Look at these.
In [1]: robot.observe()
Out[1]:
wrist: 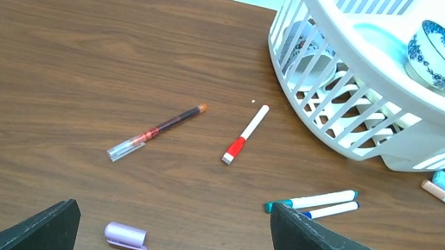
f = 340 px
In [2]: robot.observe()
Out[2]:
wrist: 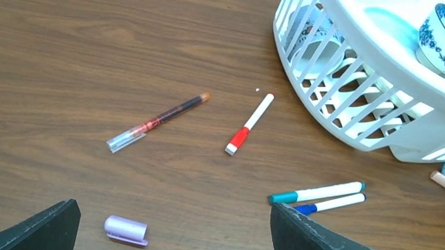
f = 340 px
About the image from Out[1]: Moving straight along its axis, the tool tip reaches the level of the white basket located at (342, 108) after 21.0cm.
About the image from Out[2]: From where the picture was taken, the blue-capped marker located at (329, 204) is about 38.8cm away.
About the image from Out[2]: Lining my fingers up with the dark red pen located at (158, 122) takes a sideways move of 3.0cm left.
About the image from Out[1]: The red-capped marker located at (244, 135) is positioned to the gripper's right.
